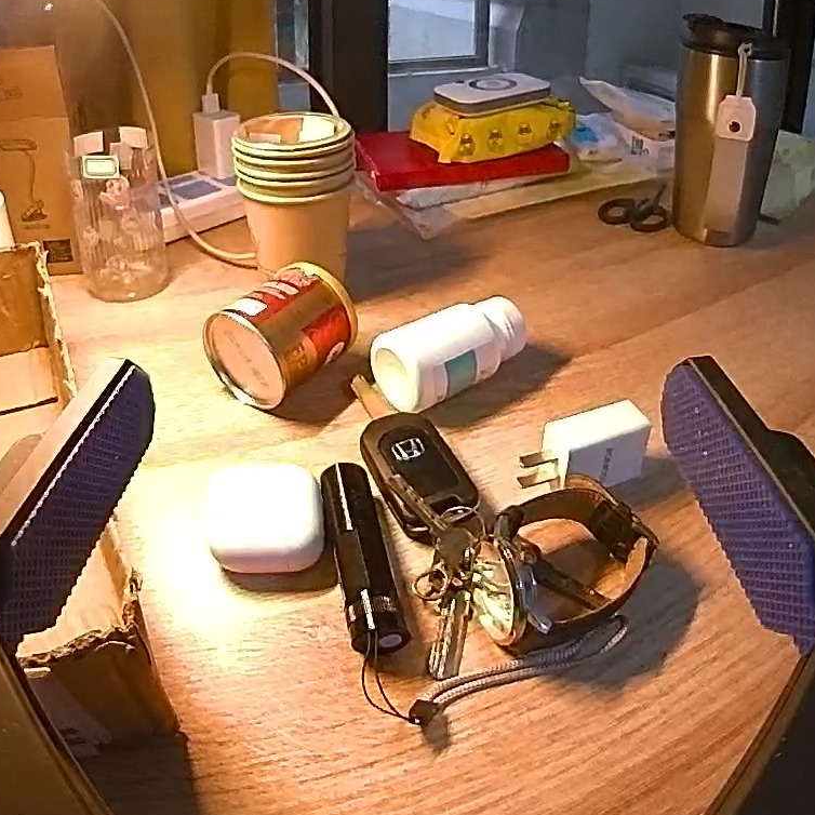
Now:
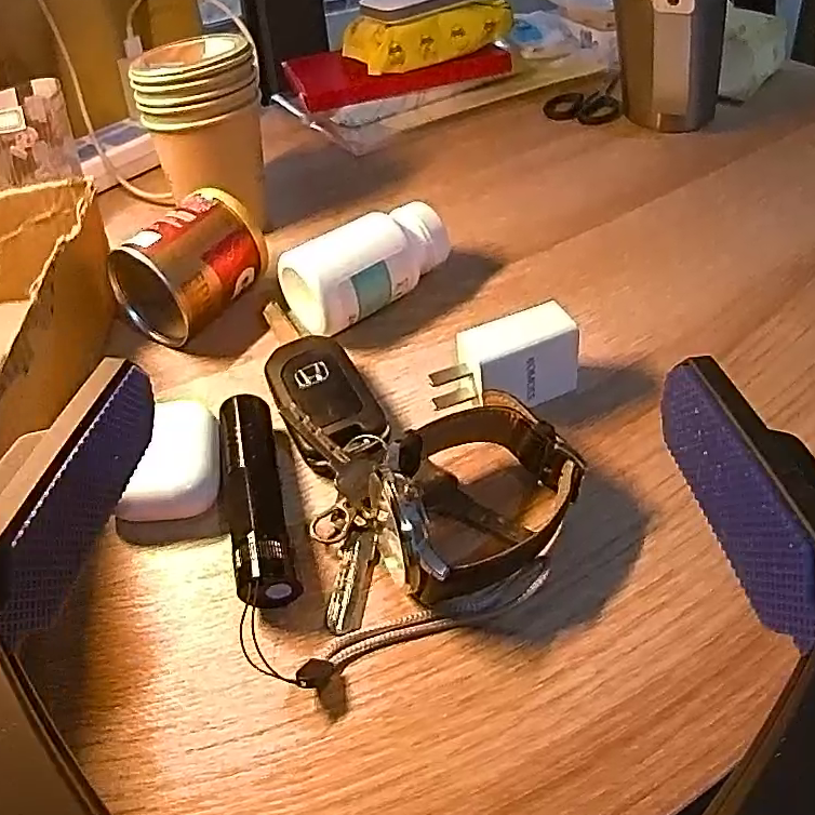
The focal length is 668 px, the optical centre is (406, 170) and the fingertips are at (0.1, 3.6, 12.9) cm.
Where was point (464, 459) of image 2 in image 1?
[542, 531]
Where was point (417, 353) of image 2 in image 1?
[497, 435]
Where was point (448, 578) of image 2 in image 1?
[547, 632]
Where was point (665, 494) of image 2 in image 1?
[714, 568]
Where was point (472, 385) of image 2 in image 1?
[555, 469]
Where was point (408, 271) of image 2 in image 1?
[491, 360]
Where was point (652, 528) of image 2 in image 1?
[704, 595]
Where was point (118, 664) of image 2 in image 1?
[229, 703]
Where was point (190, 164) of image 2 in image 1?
[285, 237]
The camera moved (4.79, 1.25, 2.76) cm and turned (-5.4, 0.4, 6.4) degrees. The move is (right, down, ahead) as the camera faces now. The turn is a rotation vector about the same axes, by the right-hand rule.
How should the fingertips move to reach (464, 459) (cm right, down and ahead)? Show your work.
Match in image 1: (542, 531)
Lens distortion: too large to triangulate
Depth ≈ 22.4 cm
Right of the camera ≈ 2.1 cm
Down from the camera ≈ 10.4 cm
From the fingertips = (right, down, depth) - fingertips = (2.1, 10.4, 22.4) - (0.1, 3.6, 12.9) = (2.0, 6.8, 9.5) cm
Is that point where the fingertips would close? no
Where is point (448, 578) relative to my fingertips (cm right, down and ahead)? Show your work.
Match in image 1: (547, 632)
Lens distortion: too large to triangulate
Depth ≈ 15.8 cm
Right of the camera ≈ 1.1 cm
Down from the camera ≈ 11.2 cm
From the fingertips = (right, down, depth) - fingertips = (1.1, 11.2, 15.8) - (0.1, 3.6, 12.9) = (1.0, 7.6, 2.9) cm
Is that point where the fingertips would close? no
